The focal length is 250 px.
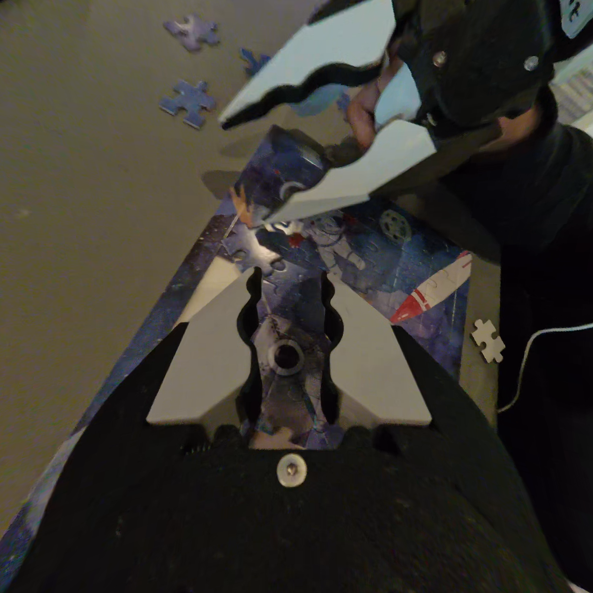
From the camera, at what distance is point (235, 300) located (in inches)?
4.17

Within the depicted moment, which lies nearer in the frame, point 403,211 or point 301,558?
point 301,558

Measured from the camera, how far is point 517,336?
8.86 inches

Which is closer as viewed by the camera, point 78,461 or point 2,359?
point 78,461

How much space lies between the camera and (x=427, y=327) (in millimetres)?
199

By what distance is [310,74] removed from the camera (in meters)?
0.13

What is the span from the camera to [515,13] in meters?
0.12

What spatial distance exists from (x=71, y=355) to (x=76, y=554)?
10.5 centimetres

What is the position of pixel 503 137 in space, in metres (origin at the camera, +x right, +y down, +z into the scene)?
(0.159, -0.122, 0.195)

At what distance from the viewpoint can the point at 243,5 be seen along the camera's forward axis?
0.23 meters

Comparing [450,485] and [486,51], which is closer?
[450,485]

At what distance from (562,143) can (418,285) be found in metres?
0.16

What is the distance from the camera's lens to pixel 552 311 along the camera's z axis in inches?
8.40

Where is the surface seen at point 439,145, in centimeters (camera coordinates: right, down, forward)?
(7.6, -8.0, 13.5)

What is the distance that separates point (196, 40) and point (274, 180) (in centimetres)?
12.8

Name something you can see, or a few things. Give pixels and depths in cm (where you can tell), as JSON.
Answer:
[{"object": "white cable", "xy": [533, 336]}, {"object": "space-themed jigsaw puzzle", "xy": [369, 257], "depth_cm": 19.8}]

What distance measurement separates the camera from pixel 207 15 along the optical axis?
208 millimetres

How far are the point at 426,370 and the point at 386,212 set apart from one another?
6.88 inches
